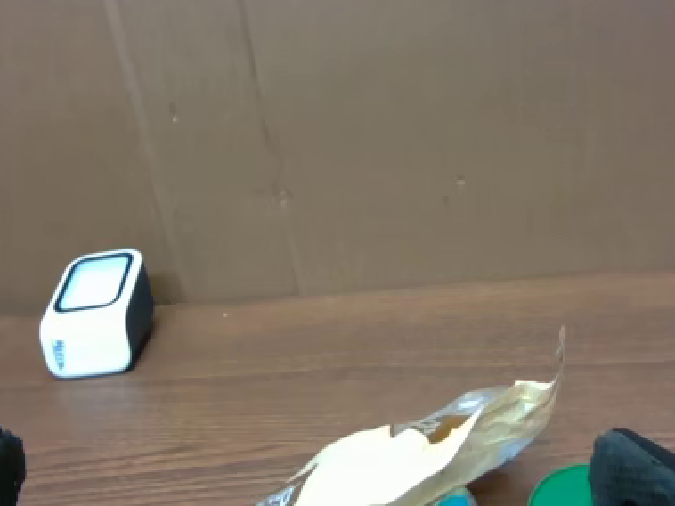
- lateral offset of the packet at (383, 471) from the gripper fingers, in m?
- For the packet at (383, 471): 0.025 metres right.
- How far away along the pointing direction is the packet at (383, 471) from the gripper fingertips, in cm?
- Around 9.5 centimetres to go.
